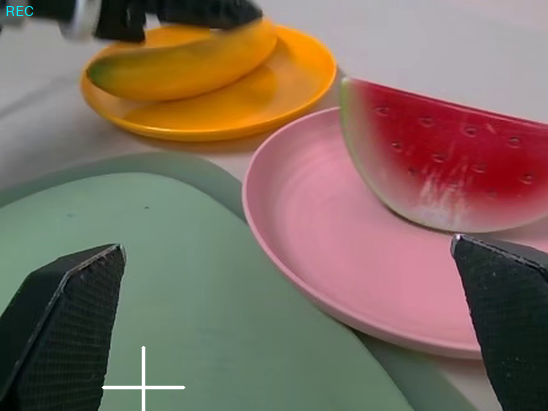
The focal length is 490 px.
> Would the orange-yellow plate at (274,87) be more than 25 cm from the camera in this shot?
yes
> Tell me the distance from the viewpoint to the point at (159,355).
19.8 cm
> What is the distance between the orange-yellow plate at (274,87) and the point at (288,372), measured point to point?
24.7 cm
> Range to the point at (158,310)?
21.6 cm
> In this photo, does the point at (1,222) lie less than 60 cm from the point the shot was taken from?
yes
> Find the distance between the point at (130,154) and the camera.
31.5 cm
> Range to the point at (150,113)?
35.1 cm
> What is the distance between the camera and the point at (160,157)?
31.0 cm
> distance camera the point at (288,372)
19.3 cm
